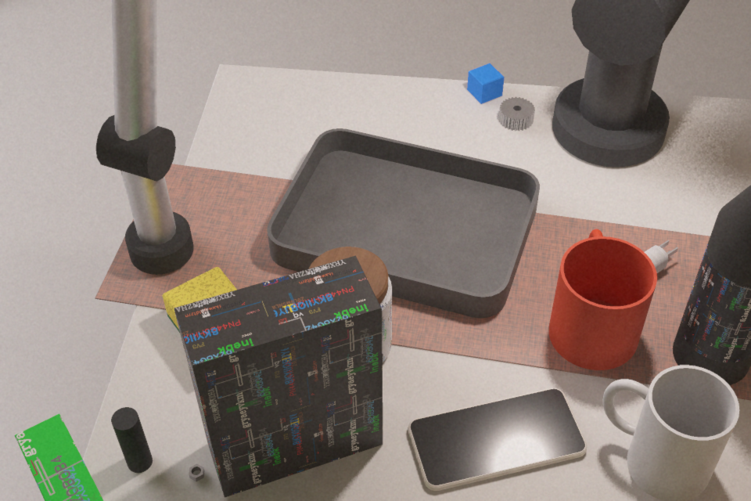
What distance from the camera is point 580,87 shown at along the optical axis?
125.8 cm

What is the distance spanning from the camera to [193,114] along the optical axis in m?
2.467

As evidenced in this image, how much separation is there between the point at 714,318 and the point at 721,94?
1.703 meters

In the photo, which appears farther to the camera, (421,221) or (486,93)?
(486,93)

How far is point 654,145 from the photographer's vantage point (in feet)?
3.949

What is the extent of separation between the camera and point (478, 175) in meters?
1.187

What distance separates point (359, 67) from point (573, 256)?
1.655 metres

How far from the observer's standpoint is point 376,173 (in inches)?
47.42

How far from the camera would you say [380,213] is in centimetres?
116.2

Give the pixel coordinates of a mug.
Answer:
(605, 284)

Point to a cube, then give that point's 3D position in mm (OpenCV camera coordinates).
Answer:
(485,83), at (136, -206, 1269)

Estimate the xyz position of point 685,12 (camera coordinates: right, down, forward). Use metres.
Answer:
(0.819, -0.627, 2.720)

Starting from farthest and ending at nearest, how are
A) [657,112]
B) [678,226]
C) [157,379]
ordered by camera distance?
[657,112], [678,226], [157,379]

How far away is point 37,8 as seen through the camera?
2762 millimetres

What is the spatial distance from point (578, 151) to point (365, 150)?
0.251 m

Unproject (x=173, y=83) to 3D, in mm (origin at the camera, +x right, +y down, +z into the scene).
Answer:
(-500, -413, 2546)

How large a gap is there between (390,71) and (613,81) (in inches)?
57.31

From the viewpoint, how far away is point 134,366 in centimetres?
103.0
